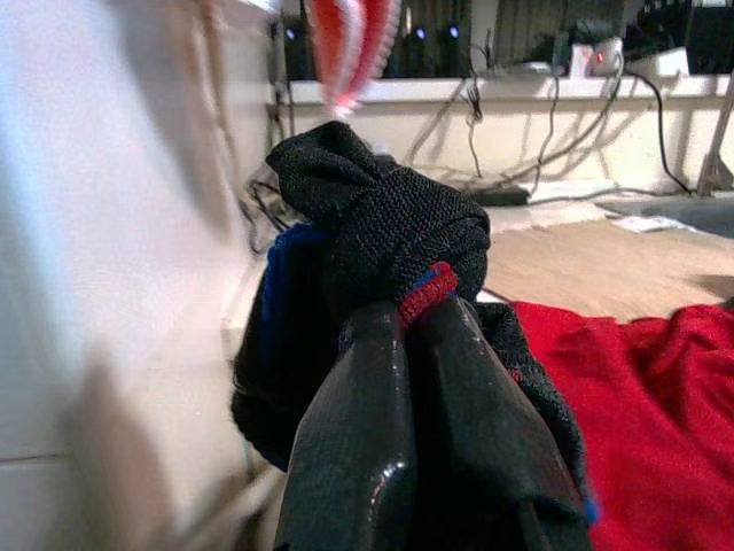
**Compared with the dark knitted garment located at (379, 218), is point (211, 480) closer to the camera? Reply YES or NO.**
NO

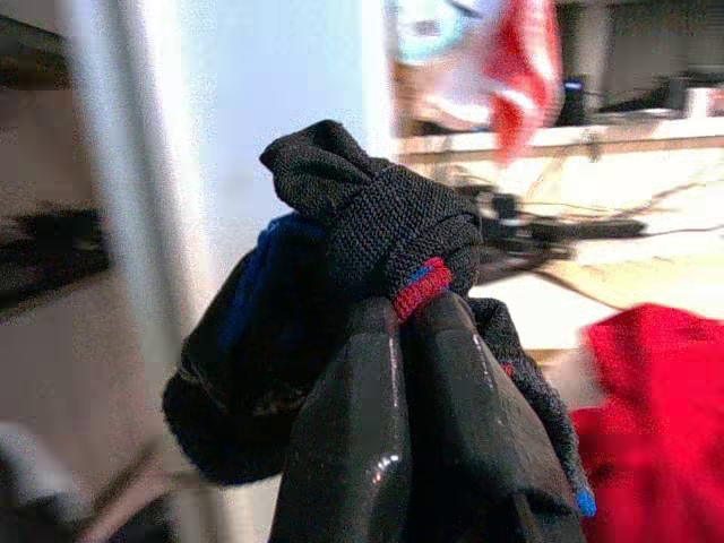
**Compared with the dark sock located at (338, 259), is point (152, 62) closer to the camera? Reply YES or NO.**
NO

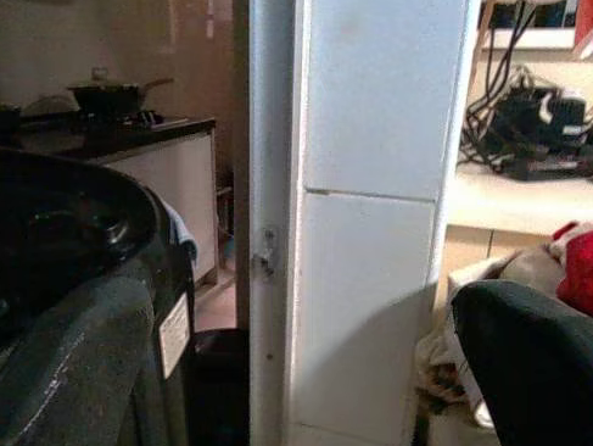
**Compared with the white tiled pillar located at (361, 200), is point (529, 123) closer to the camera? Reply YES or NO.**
NO

